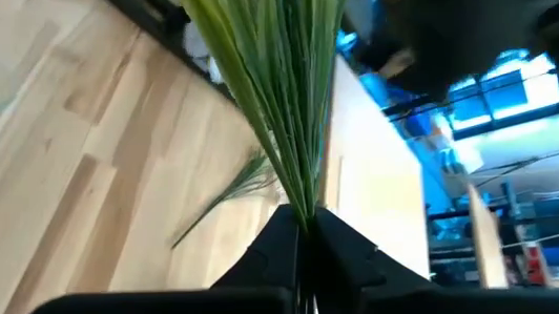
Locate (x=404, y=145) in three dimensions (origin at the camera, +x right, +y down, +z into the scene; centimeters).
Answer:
(52.8, -4.9, 145.4)

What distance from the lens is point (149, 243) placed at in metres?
0.439

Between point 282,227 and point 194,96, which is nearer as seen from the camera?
point 282,227

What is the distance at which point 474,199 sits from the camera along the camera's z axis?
2416 mm

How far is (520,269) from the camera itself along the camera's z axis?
301.4cm

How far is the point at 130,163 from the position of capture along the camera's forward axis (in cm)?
44.5

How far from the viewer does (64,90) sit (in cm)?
40.1

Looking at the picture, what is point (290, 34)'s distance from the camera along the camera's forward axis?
0.311 ft

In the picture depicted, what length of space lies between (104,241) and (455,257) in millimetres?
3297

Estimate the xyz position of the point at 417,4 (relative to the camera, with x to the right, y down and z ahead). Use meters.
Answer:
(0.067, -0.074, 0.167)

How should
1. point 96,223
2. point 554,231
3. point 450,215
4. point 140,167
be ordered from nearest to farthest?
point 96,223 < point 140,167 < point 554,231 < point 450,215

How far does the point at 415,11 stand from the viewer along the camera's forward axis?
16.8 centimetres

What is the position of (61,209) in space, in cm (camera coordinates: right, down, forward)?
(-24.0, 5.8, 36.7)

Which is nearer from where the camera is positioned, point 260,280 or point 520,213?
point 260,280

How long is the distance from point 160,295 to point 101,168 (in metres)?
0.429

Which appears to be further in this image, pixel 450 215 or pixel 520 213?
pixel 450 215

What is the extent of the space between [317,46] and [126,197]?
39.8cm

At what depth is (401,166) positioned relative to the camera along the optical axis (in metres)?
1.351

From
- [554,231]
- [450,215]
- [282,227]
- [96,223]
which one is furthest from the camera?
[450,215]

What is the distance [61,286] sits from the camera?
0.349 meters

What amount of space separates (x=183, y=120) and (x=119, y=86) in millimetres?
107

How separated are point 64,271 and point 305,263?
36.8 cm

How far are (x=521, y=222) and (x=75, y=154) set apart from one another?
363.2 cm
